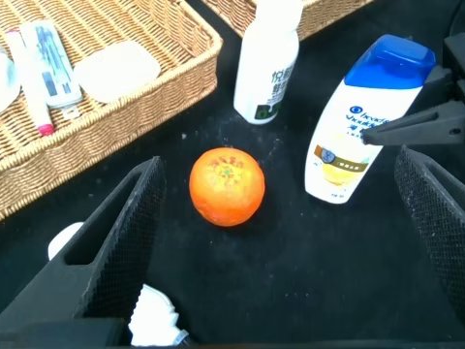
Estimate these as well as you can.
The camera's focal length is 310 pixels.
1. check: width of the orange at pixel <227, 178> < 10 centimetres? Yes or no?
yes
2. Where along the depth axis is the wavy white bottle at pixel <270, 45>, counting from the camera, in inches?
11.7 inches
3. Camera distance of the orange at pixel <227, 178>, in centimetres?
27.4 centimetres
